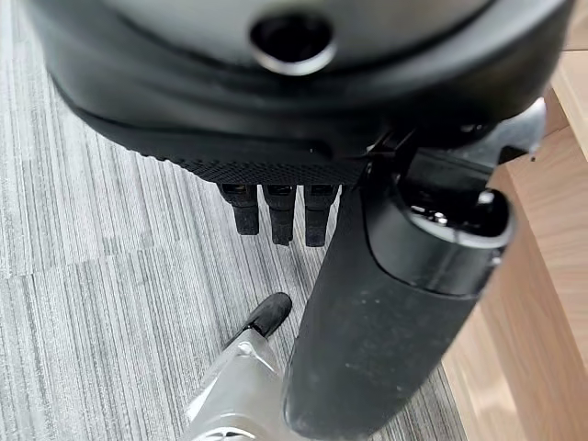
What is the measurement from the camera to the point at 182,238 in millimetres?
634

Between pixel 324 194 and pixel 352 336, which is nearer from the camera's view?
pixel 352 336

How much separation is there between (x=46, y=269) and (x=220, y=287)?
0.35 m

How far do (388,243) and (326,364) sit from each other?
0.04 metres

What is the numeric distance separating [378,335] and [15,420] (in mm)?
796

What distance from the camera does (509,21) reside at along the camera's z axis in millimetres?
40

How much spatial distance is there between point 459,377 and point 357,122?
0.74 meters

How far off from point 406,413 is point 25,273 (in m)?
0.87

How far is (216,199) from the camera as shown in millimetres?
668

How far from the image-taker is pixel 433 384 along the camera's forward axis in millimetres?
656

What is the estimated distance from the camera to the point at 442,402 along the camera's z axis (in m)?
0.65

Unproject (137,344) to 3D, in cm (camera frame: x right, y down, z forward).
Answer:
(-35.3, 23.4, 57.4)

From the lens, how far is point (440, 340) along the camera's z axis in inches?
2.32

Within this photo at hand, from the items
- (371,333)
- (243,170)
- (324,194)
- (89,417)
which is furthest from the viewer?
(89,417)

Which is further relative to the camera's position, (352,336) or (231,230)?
(231,230)

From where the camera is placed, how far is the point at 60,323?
1.826 ft

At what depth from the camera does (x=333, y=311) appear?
6.6cm

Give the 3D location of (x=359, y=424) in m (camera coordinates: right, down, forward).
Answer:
(0.014, 0.053, 0.076)

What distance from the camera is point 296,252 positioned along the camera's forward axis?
0.67 metres

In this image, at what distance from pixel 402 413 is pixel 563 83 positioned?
66.9 centimetres

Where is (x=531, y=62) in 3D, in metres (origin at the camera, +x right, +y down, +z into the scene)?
(0.037, -0.028, 0.046)

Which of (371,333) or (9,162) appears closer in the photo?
(371,333)

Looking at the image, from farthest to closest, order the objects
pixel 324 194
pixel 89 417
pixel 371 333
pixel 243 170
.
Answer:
pixel 89 417 > pixel 324 194 > pixel 243 170 > pixel 371 333
